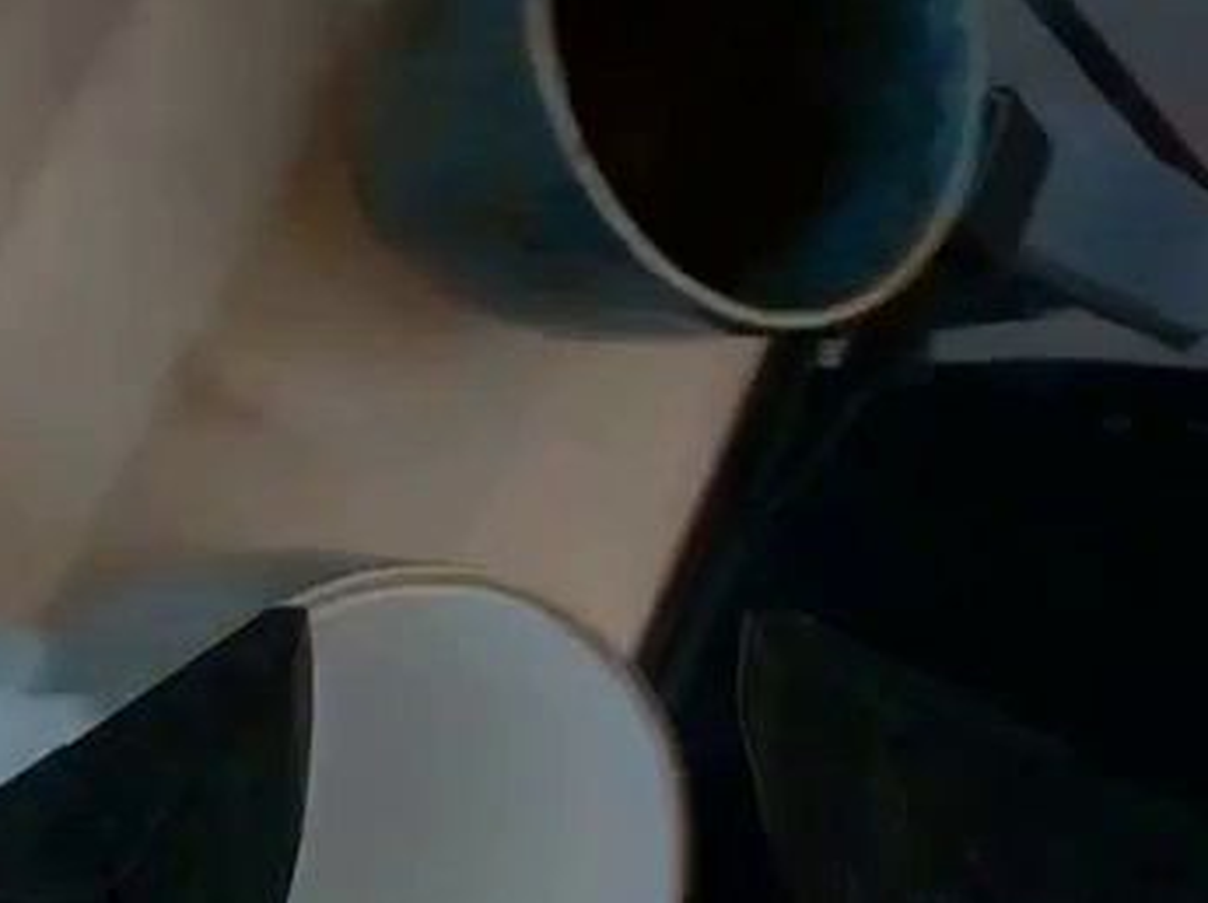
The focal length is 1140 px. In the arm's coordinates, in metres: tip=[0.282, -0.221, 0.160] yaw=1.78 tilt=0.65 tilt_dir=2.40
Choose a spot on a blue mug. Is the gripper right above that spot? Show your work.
Blue mug: pixel (667, 138)
Where the gripper would land: (89, 561)
Gap right in the image ≈ 0.111 m
Gap up in the image ≈ 0.095 m
Image right, in the arm's axes = (cos(yaw), sin(yaw)) = (cos(1.78), sin(1.78)) = (-0.208, 0.978)
Image up, in the arm's axes = (-sin(yaw), cos(yaw)) = (-0.978, -0.208)
Move = gap right × image right + gap up × image up = 0.111 × (-0.208, 0.978) + 0.095 × (-0.978, -0.208) = (-0.116, 0.089) m
New position = tip + move = (0.282, -0.221) + (-0.116, 0.089) = (0.166, -0.132) m
Distance to move = √((-0.116)² + 0.089²) = 0.146 m
Lined up (within 0.02 m)? 0.146 ≥ 0.02, so no
